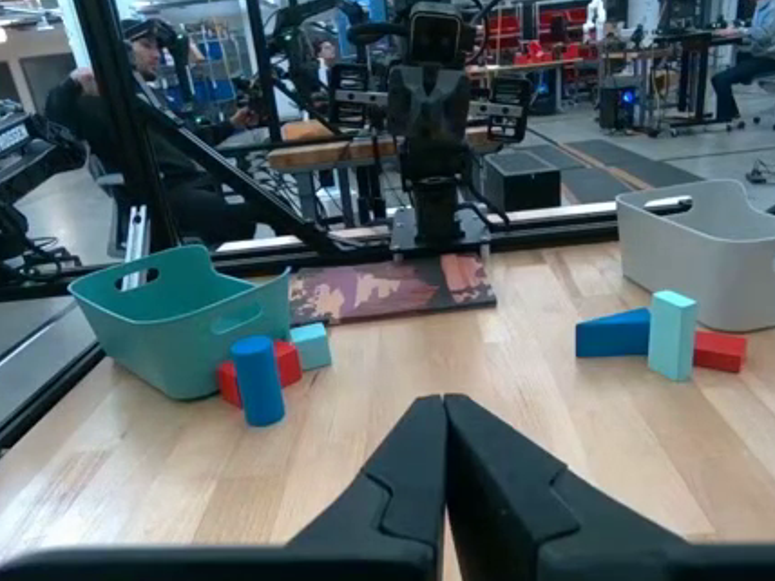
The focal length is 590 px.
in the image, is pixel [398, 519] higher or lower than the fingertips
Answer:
Pixel [398, 519] is lower in the image.
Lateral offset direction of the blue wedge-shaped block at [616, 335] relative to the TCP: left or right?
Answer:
Right, judging by the image.
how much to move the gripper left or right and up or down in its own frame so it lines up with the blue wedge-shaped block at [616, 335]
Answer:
It's 16.3 cm right and 12.1 cm down.
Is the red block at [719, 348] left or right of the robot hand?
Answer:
Right, no doubt.
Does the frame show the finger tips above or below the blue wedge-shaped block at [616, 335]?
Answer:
The finger tips appear below the blue wedge-shaped block at [616, 335] in the frame.
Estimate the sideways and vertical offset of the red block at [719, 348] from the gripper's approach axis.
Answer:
Go 22.8 cm right and 11.8 cm down.
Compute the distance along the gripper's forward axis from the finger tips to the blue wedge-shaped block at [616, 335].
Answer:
Around 32.9 cm to go.
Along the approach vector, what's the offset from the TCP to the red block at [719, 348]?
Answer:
29.8 cm or so.
